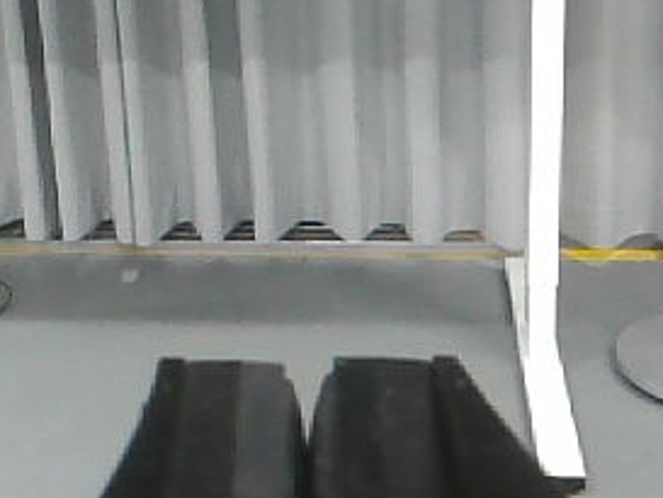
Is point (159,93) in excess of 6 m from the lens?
no

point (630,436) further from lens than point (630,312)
no

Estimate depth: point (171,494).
0.09 m

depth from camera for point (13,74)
2.24 m

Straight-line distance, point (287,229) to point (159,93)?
0.37 m

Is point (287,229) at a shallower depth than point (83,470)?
no

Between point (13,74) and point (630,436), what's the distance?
1.27 m

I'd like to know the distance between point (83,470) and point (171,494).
1.71 m

